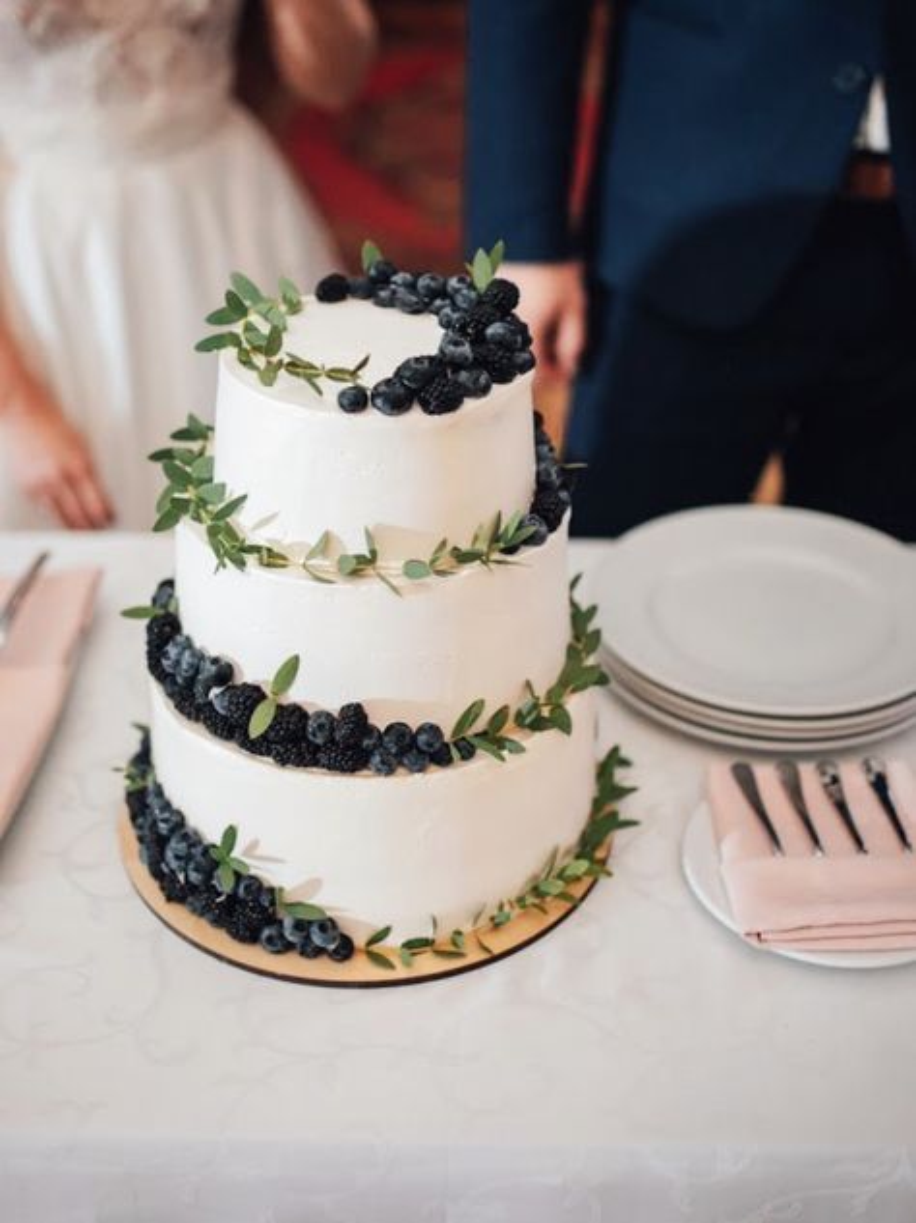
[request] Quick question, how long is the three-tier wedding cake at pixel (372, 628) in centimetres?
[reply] 36.7
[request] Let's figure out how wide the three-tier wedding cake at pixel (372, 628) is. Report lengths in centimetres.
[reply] 24.3
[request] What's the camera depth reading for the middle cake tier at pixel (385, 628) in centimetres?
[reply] 106.6
